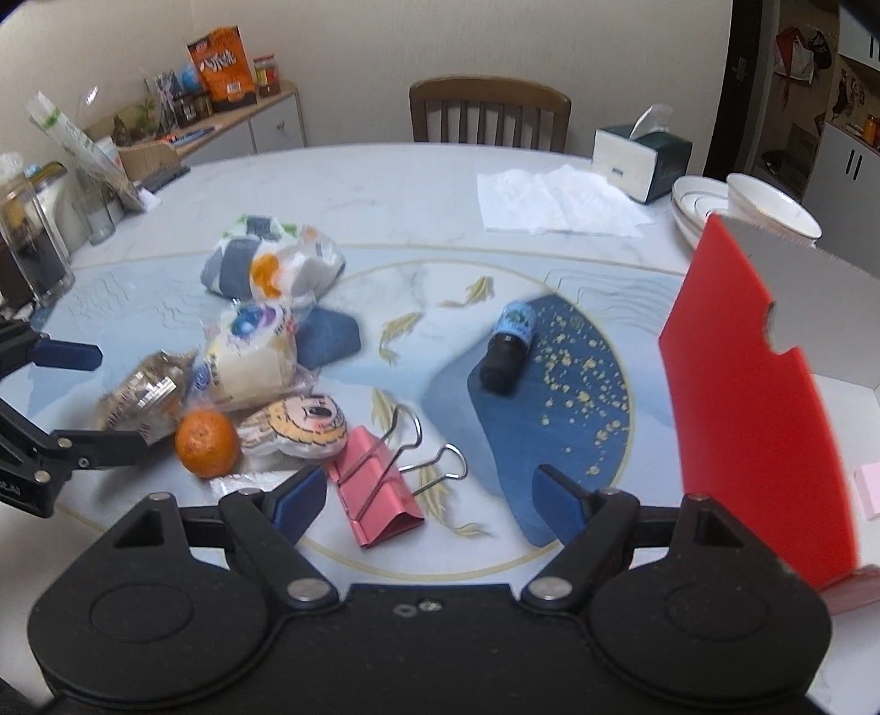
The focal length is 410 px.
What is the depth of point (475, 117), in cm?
101.4
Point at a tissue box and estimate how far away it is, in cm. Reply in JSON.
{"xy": [643, 167], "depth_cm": 38.5}
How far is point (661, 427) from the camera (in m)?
0.22
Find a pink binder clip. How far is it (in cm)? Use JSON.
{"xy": [380, 505], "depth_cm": 17.5}
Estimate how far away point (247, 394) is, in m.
0.21
